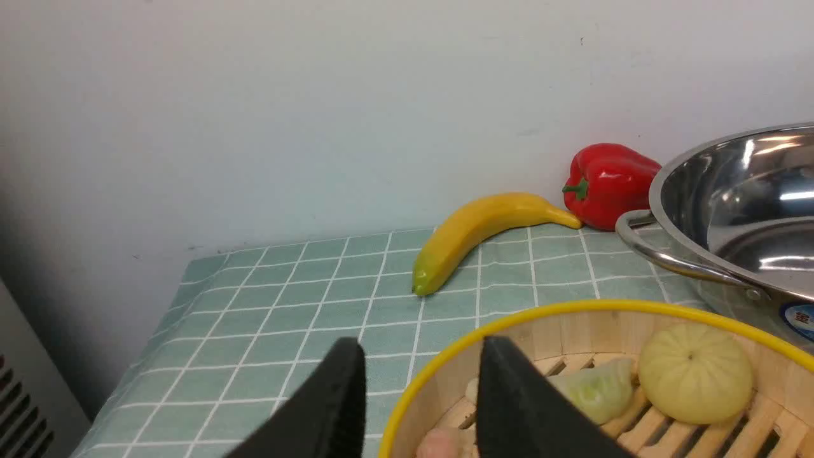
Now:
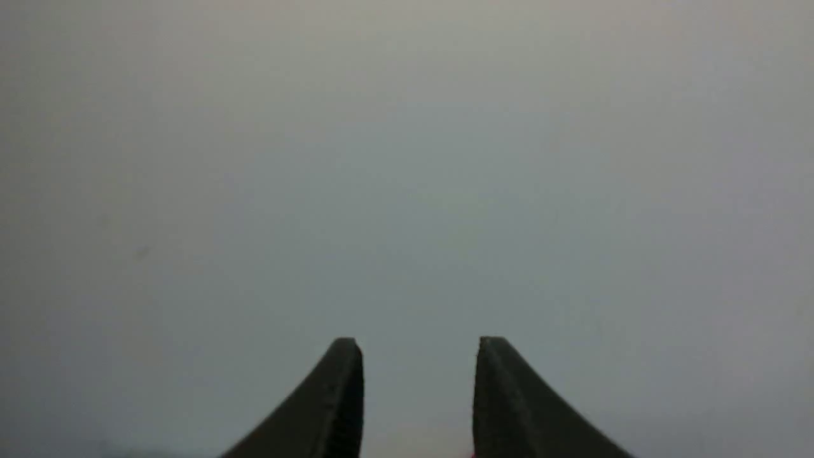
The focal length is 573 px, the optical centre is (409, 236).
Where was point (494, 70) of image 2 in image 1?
out of view
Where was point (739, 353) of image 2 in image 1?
out of view
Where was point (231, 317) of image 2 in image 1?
[266, 57]
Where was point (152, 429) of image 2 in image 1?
[228, 211]
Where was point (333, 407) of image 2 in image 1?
on the gripper
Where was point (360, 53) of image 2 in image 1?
out of view
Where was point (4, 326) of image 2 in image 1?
[51, 133]
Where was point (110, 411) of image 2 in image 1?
[183, 202]
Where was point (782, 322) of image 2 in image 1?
out of view
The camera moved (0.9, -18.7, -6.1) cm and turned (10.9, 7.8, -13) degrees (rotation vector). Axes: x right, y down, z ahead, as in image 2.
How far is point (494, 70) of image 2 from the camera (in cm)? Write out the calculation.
Match in image 1: out of view, so can't triangulate
Depth ≈ 51.5 cm
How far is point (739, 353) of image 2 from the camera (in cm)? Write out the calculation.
Match in image 1: out of view, so can't triangulate
Depth ≈ 58.9 cm
